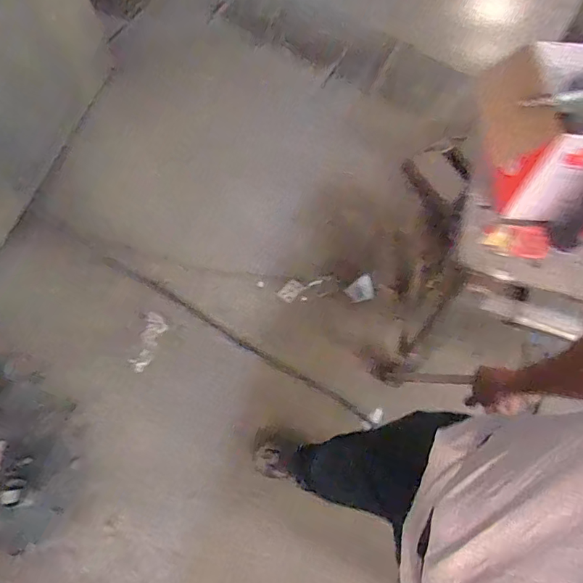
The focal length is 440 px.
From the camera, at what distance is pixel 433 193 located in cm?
189.8

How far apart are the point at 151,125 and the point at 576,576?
179.4 cm

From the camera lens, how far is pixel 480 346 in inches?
61.15

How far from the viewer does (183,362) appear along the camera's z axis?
152.7 cm

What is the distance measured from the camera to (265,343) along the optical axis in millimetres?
1574

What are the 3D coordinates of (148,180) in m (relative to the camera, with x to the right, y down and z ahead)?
(-0.563, -0.438, 1.744)

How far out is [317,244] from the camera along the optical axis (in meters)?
1.65

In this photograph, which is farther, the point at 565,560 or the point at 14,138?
the point at 14,138

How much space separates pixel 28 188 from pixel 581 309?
1.70 m

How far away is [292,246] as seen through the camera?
166.0 cm

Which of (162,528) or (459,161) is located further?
(459,161)

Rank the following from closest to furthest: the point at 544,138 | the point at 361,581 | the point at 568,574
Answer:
the point at 568,574 < the point at 544,138 < the point at 361,581

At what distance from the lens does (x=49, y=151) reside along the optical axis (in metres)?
1.58

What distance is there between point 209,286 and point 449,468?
1.22 metres

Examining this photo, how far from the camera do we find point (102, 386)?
1482 millimetres

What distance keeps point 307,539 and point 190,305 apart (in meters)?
0.85

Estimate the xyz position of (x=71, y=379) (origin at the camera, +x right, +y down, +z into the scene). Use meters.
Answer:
(-0.738, 0.295, 1.488)

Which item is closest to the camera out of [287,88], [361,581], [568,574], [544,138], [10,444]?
[568,574]

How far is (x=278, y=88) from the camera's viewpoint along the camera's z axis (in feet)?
5.71

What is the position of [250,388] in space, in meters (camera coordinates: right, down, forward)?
(-0.138, 0.327, 1.497)

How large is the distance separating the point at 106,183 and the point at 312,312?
932 mm

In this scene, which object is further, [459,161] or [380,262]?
[459,161]

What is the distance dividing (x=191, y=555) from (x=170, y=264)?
3.168ft
